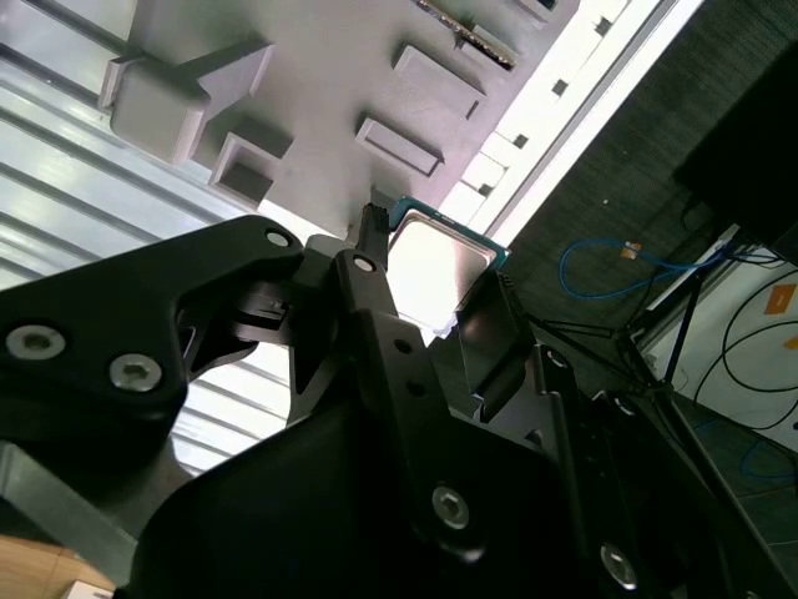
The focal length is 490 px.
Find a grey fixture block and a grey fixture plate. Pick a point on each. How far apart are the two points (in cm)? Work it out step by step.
Grey fixture block: at (455, 94), depth ≈ 29.9 cm
Grey fixture plate: at (331, 77), depth ≈ 30.1 cm
Gap in the image plane ≈ 7.7 cm
Depth gap = 30.1 − 29.9 = 0.2 cm
Straight-line distance = √(gap in the image plane² + depth gap²) = √(7.7² + 0.2²) = 7.7 cm
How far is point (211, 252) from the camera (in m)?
0.095
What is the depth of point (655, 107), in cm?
111.3
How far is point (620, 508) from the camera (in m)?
0.083
